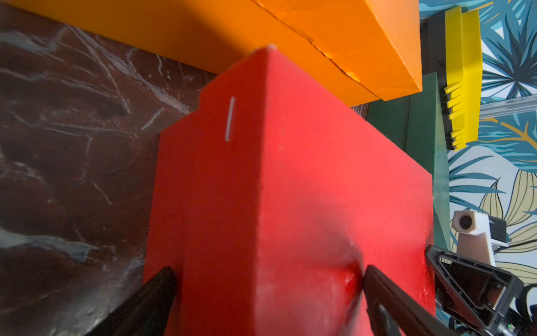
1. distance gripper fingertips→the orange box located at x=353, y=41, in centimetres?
Close to 14.5cm.
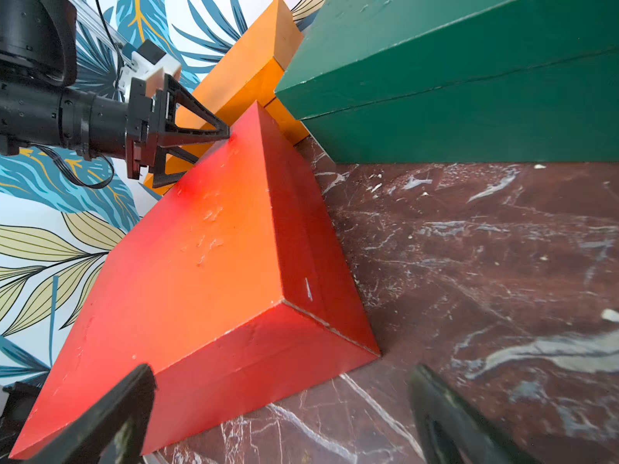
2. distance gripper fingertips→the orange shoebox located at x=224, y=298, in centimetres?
Close to 7.2cm.
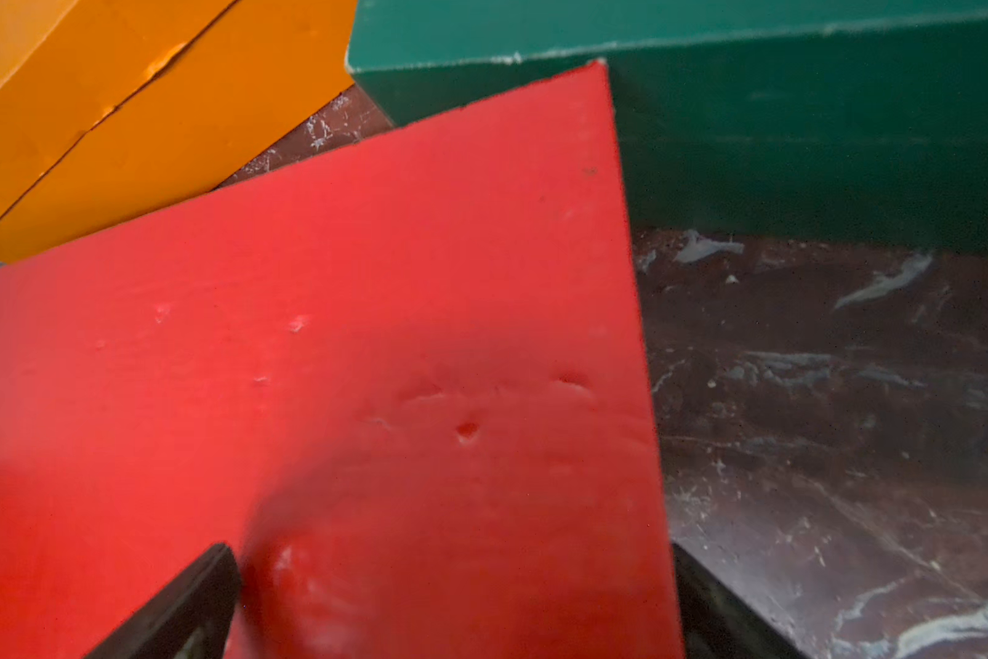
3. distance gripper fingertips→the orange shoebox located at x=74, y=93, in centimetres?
Close to 27.5cm.
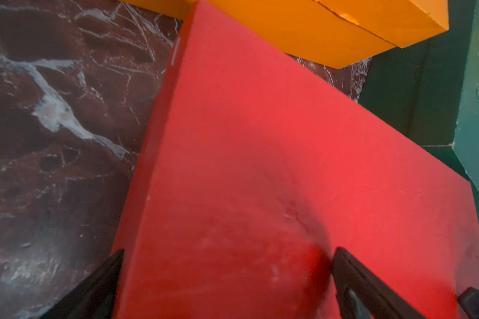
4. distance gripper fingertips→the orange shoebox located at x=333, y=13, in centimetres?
Close to 20.6cm.
